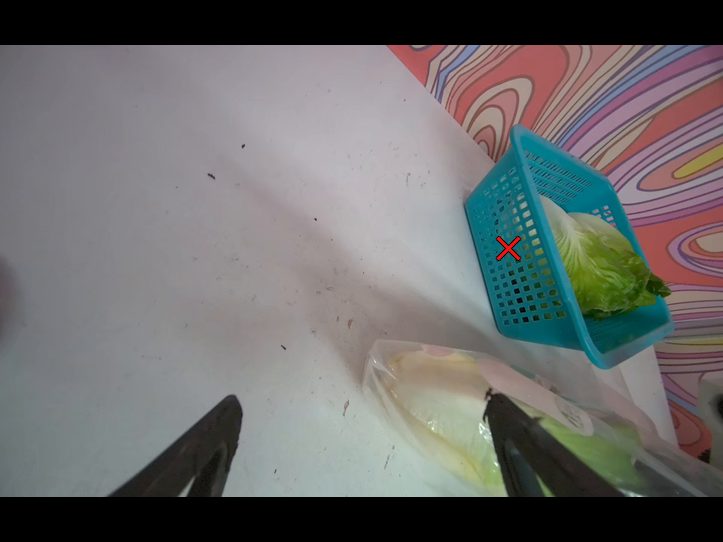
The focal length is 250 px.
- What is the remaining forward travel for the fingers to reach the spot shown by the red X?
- 22.3 cm.
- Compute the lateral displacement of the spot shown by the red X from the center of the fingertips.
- Right by 17.8 cm.
